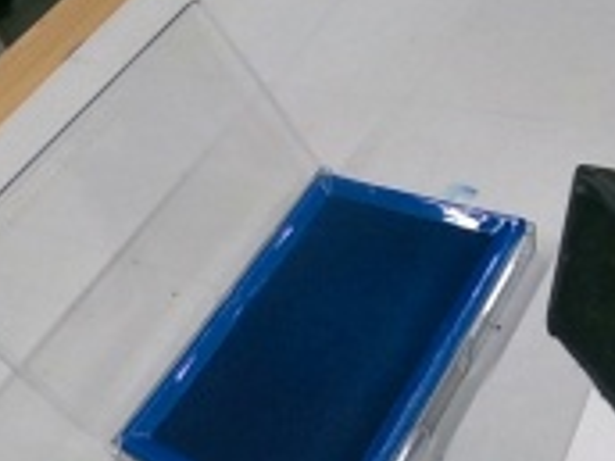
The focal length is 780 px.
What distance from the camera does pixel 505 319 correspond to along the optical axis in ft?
0.866

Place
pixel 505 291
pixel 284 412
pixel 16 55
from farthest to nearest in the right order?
pixel 16 55, pixel 505 291, pixel 284 412

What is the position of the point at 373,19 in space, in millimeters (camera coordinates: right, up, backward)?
(32, 107, -406)

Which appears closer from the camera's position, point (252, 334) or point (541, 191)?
point (252, 334)

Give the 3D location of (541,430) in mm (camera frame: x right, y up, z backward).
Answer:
(68, -59, -234)

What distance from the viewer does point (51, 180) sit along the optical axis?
23.7 cm

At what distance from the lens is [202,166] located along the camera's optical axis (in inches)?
11.20

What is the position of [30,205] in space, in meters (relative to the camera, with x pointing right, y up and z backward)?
(-0.086, 0.008, -0.233)

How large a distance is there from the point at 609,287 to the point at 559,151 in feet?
0.733

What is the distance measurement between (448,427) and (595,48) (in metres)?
0.191

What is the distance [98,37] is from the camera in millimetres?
470

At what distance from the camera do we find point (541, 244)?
282 mm

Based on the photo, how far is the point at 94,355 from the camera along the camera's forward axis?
0.886 feet

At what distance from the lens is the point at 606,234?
98 mm

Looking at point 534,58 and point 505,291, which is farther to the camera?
point 534,58

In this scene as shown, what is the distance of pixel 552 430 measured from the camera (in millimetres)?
234

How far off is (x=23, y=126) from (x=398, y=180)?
22.4cm

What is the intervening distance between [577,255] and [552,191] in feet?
0.665

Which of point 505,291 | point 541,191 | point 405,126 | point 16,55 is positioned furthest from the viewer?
point 16,55

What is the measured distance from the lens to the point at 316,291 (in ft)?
0.891

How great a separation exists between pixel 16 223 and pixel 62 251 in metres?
0.019

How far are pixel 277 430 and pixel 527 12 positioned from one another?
0.791ft

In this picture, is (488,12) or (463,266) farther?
(488,12)
